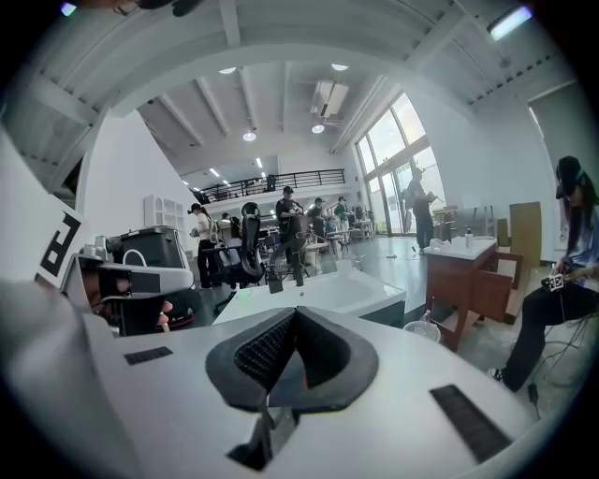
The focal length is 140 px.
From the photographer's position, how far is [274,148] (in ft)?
19.43

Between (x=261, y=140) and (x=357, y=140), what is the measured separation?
427.7 cm

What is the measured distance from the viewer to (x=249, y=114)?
458.0cm

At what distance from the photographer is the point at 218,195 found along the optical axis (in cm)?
630.9

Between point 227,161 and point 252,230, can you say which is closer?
point 252,230

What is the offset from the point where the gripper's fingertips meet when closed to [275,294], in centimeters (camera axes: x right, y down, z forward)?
(-9.5, 22.2, 54.6)

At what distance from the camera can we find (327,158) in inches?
247.57

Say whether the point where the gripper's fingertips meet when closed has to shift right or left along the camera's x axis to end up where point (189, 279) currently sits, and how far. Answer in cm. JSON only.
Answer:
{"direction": "left", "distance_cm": 11.3}

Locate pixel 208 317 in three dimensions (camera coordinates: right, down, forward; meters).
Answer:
(-0.945, 0.858, 1.249)

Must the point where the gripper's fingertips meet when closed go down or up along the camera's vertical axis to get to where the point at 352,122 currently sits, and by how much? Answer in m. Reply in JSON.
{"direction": "up", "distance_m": 4.431}

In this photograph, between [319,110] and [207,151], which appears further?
[207,151]

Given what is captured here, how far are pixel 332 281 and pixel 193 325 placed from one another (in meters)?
1.45

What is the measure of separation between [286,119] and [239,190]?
153.88 inches

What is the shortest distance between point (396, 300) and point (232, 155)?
7.46 metres

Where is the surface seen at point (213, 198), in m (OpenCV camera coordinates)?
(-4.116, -1.921, 6.320)

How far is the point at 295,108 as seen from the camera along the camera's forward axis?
4564 millimetres

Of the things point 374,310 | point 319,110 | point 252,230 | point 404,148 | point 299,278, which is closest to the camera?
point 374,310

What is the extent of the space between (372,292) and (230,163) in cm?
730.5

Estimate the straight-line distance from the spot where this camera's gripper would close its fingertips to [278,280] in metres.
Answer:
0.59

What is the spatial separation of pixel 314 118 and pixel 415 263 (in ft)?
21.68

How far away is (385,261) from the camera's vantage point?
2316 millimetres

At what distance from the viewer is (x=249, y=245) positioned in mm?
1423

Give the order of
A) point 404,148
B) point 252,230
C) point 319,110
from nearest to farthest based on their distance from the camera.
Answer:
1. point 252,230
2. point 404,148
3. point 319,110

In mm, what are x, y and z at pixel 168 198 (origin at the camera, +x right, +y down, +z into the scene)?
(-2756, -835, 2381)

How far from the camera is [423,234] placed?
2.17 metres

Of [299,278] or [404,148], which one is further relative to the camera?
[404,148]

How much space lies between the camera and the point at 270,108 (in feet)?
14.74
